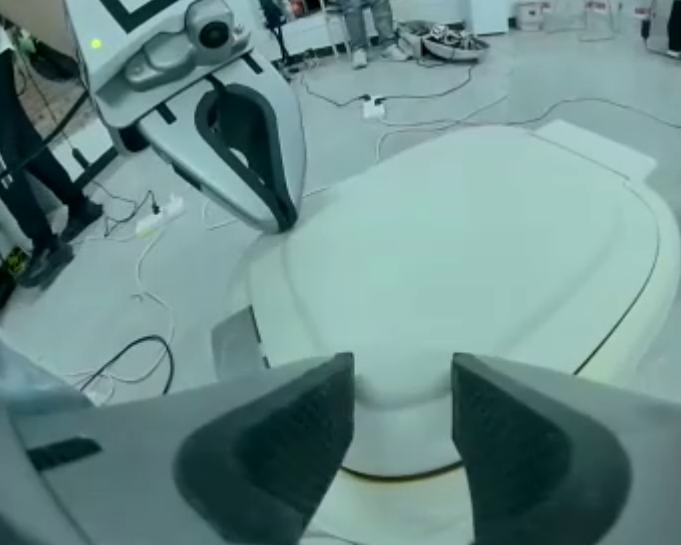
The range from the camera to point [191, 95] is 15.5 centimetres.
Between point [593, 71] and point [599, 43], the lens is nearest to point [593, 71].
The distance between the lens and point [307, 9] is 241.7 centimetres.
In the comparison between point [417, 131] and point [627, 281], the closer to the camera is point [627, 281].
The distance from the camera to point [223, 195] is 16.8 centimetres.
The estimated distance from point [417, 131] to point [223, 195] is 109.7 centimetres.
